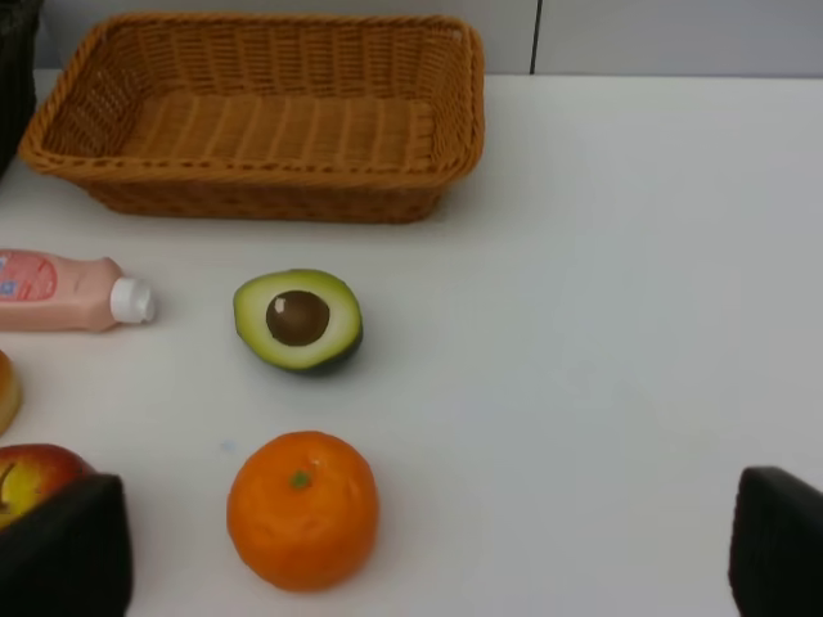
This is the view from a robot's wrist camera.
The approach-axis offset between the TCP and the pink bottle at pixel column 49, row 292 is 33.8 cm.
The approach-axis offset between the TCP and the tangerine at pixel column 304, row 507 is 18.9 cm.
The approach-axis offset between the TCP and the apple at pixel column 35, row 469 is 19.6 cm.
In the left-right direction, the apple at pixel column 35, row 469 is displaced from the claw by 17.0 cm to the left.
